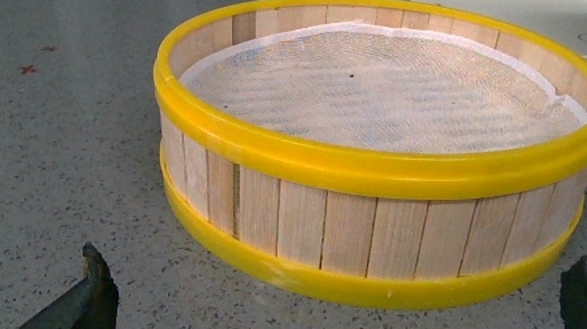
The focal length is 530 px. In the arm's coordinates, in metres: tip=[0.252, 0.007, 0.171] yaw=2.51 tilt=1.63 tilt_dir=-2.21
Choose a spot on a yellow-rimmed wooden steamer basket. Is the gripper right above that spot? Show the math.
Yellow-rimmed wooden steamer basket: at (359, 227)
Going straight down, the gripper lands: below the picture
Offset right in the picture ≈ 0.018 m
Offset up in the picture ≈ 0.077 m
Picture right, in the arm's axes = (cos(yaw), sin(yaw)) = (cos(2.51), sin(2.51)) = (-0.807, 0.590)
Picture up, in the arm's axes = (-sin(yaw), cos(yaw)) = (-0.590, -0.807)
Move = offset right · picture right + offset up · picture up = 0.018 · (-0.807, 0.590) + 0.077 · (-0.590, -0.807) = (-0.060, -0.052) m
Goal = tip + move = (0.252, 0.007) + (-0.060, -0.052) = (0.192, -0.045) m
Distance to move = √((-0.060)² + (-0.052)²) = 0.079 m
Lined up (within 0.02 m)? 0.079 ≥ 0.02, so no
